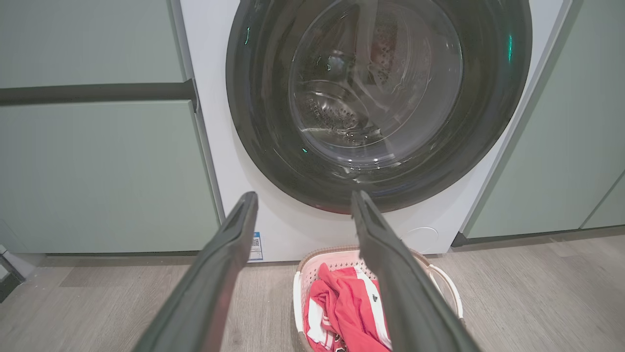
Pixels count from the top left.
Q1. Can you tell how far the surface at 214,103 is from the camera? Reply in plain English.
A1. In camera coordinates, the surface at 214,103 has a depth of 41.9 centimetres.

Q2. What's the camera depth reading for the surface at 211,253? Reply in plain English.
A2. The camera sees the surface at 211,253 at a depth of 7.6 centimetres.

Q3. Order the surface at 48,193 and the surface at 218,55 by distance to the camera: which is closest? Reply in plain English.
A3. In the depth comparison of the surface at 48,193 and the surface at 218,55, the closer one is the surface at 218,55.

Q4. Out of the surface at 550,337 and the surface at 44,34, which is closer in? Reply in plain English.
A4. When the surface at 550,337 and the surface at 44,34 are compared by distance to the camera, the closer is the surface at 44,34.

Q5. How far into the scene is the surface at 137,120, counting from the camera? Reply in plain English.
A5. The distance between the lens and the surface at 137,120 is 42.6 centimetres.

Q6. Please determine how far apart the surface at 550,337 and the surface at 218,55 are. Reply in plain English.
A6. From the surface at 550,337 to the surface at 218,55 it is 92.9 centimetres.

